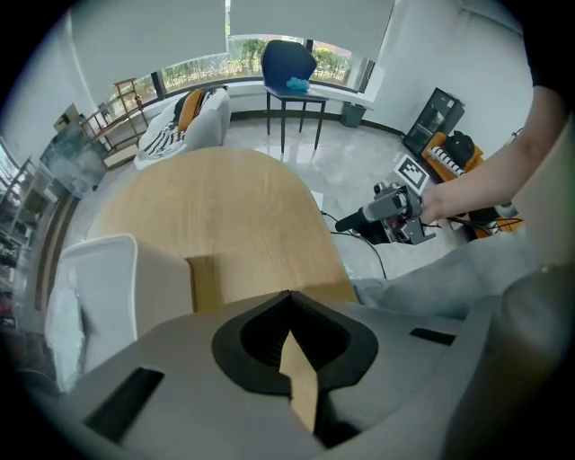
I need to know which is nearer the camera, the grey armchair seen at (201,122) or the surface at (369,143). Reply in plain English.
Pretty sure it's the grey armchair seen at (201,122).

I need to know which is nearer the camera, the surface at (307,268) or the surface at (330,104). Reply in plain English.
Pretty sure it's the surface at (307,268).

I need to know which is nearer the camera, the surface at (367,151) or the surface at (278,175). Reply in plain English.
Pretty sure it's the surface at (278,175).

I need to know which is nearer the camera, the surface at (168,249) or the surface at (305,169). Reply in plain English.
Pretty sure it's the surface at (168,249).

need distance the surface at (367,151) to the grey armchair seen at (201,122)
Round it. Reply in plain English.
They're about 60 in apart.

